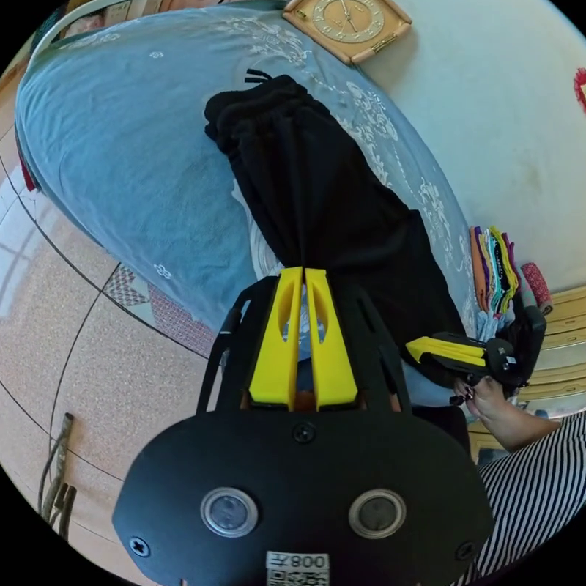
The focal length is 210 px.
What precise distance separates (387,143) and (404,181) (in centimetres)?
16.1

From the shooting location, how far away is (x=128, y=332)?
0.725m

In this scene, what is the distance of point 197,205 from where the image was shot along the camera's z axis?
231 millimetres

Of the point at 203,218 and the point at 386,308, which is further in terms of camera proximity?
the point at 386,308

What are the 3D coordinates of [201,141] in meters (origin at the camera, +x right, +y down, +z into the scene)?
(-0.137, -0.217, 0.233)

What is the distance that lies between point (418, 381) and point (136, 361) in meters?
1.060

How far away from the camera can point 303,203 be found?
27.5 centimetres

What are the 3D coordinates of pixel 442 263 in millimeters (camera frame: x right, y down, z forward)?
(604, -111, 691)

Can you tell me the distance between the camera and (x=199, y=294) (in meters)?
0.270

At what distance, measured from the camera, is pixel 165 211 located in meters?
0.214

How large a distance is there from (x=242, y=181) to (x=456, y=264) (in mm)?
1058

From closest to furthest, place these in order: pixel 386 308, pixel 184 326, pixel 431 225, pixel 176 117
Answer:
pixel 176 117 → pixel 386 308 → pixel 431 225 → pixel 184 326

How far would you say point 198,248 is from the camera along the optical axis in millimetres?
240

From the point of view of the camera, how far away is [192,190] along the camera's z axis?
0.227 meters

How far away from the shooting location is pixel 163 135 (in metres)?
0.202

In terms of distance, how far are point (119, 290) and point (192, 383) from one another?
52.9 cm

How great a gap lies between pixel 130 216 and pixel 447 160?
159.1 cm

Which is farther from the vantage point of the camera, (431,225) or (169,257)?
(431,225)

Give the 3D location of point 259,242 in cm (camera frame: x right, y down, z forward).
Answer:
(-4.5, -6.8, 26.8)

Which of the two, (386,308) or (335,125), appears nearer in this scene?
(335,125)

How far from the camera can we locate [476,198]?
3.323ft

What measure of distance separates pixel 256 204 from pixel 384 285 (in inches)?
11.82

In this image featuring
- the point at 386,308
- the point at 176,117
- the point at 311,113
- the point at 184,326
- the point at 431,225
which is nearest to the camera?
the point at 176,117
